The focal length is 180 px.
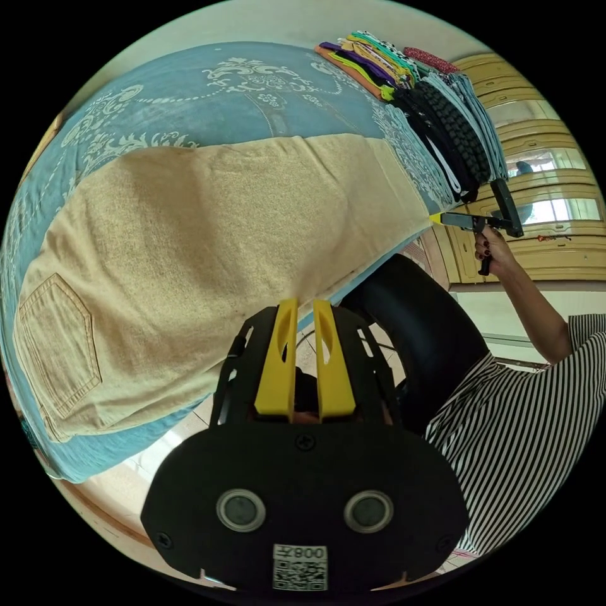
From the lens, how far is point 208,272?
12.3 centimetres

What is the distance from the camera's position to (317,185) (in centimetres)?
15.7

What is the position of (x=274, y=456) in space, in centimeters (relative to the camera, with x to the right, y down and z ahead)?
(-1.0, 4.6, 4.3)

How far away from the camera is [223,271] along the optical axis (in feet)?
0.419

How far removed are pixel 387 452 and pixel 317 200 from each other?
7.60 inches

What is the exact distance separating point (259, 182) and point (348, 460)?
19.3 cm

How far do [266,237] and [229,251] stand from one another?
0.109 feet

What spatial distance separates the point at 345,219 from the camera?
0.571 ft

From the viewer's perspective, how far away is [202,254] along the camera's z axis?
120 millimetres

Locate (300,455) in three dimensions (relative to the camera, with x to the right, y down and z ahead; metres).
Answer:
(-0.002, 0.045, 0.043)

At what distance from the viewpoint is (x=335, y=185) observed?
0.165 metres

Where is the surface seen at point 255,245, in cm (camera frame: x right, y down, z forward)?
(-4.1, -5.1, 13.7)

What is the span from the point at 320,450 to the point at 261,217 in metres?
0.158

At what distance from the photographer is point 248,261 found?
13.5cm

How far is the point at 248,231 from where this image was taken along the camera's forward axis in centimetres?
13.4

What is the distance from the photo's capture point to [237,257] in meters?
0.131

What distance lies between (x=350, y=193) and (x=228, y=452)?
0.771ft

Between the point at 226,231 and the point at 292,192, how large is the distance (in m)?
0.071
